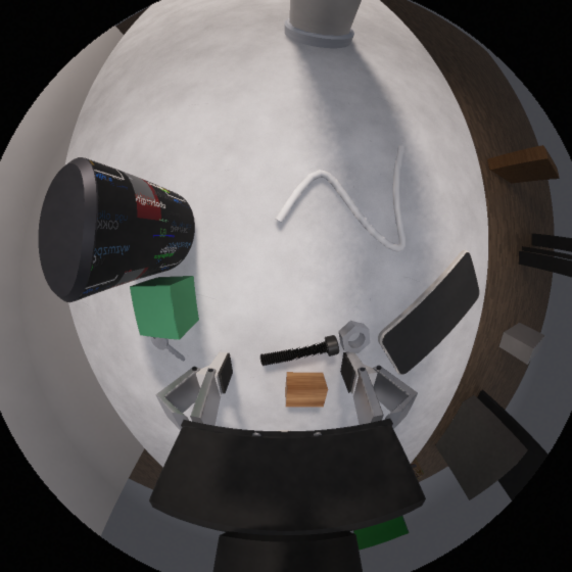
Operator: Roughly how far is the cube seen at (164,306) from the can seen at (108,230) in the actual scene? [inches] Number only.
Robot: 3
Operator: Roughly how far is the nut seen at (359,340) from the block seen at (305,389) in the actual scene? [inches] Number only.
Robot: 3
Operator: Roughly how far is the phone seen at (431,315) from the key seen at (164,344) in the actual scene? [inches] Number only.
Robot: 11
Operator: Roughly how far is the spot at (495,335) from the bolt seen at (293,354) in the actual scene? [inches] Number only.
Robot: 84
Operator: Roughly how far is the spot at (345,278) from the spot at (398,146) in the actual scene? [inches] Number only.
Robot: 6
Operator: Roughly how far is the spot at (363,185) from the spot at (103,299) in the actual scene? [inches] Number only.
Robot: 12
